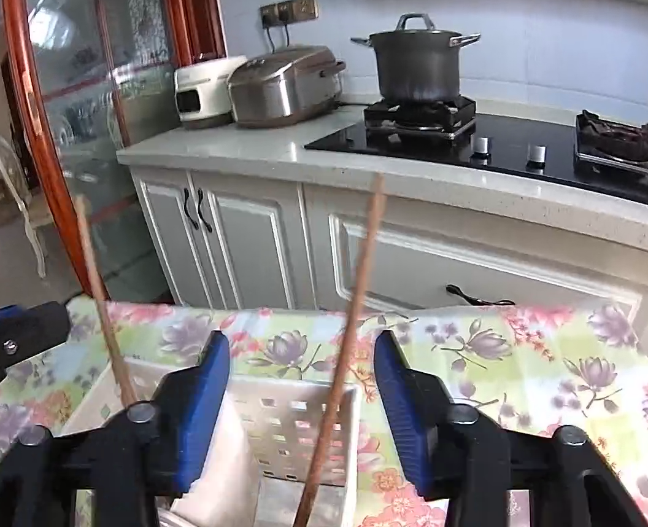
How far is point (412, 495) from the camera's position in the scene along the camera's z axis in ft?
0.825

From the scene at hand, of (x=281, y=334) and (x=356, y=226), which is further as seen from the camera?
(x=356, y=226)

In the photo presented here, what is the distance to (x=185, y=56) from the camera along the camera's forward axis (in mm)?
1338

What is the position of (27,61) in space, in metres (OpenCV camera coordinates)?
(-0.952, -0.652, 0.809)

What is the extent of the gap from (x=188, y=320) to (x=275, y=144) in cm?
51.0

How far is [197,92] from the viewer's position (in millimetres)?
1071

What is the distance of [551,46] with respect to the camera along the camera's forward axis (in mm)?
749

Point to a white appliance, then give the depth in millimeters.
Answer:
(202, 93), 1070 millimeters

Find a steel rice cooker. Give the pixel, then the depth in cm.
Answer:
(285, 86), 92.5 cm

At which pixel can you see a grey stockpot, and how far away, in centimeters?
(417, 62), 67.9 centimeters

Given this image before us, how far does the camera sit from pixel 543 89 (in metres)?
0.830

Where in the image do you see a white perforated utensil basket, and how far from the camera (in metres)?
(297, 427), 0.199 metres

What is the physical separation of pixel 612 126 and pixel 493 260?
1.347 feet

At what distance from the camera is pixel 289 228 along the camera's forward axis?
826mm

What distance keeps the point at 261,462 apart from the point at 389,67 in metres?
0.763

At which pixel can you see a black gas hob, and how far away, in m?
[512,151], 0.615 m

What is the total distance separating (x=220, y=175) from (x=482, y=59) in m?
0.789

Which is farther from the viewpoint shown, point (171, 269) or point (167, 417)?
point (171, 269)

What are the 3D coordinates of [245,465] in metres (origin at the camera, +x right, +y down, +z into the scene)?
(-0.048, 0.130, 0.214)

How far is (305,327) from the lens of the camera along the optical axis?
1.442 feet

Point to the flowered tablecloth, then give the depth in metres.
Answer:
[543,372], 0.332 metres

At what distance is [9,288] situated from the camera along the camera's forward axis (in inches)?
80.23

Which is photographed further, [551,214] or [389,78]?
[389,78]
